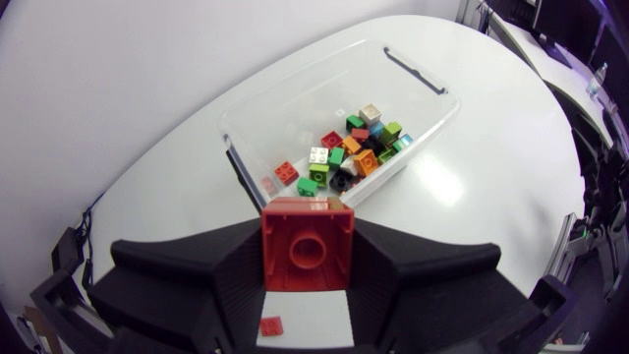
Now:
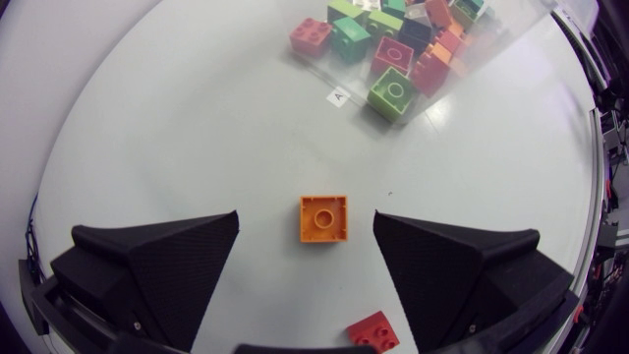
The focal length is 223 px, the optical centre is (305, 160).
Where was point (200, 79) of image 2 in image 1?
[229, 179]
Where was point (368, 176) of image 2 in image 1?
hidden
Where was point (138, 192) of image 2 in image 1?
[187, 226]
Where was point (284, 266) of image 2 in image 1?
hidden
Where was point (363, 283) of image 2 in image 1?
[273, 299]
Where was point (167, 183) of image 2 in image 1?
[203, 227]
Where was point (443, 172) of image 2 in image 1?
hidden
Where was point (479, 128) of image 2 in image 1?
hidden
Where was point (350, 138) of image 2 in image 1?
hidden
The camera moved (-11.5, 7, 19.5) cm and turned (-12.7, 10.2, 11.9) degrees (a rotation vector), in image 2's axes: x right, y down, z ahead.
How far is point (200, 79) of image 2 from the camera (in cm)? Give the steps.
In image 1: (229, 179)
Lens distortion: too large to triangulate
Depth ≈ 20.3 cm
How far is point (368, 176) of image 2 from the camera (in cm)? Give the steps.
In image 1: hidden, so can't triangulate
Depth ≈ 17.1 cm
